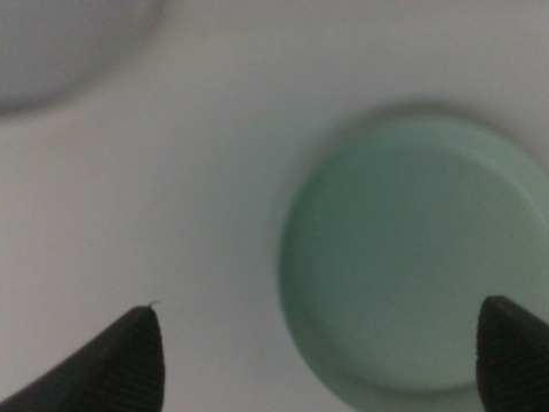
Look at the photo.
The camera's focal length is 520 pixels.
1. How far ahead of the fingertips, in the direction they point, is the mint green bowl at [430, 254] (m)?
About 0.185 metres along the axis.
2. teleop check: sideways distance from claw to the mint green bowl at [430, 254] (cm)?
It comes to 7.4 centimetres right.
